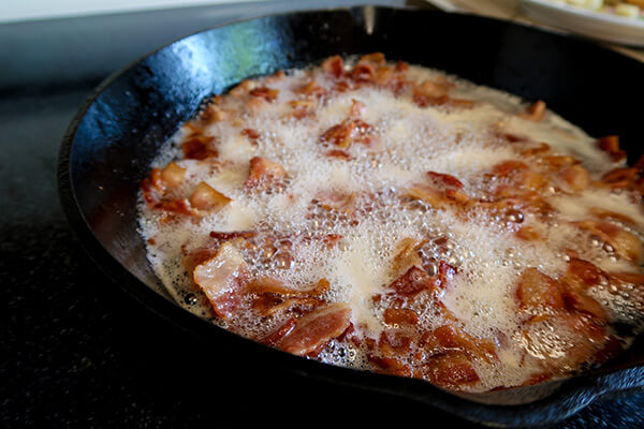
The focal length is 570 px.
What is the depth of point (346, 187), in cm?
31.5
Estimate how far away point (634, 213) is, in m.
0.308
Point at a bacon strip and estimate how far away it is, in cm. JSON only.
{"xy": [317, 329], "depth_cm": 23.0}
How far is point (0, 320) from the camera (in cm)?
25.4
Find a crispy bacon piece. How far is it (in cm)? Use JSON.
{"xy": [284, 290], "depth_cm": 25.2}
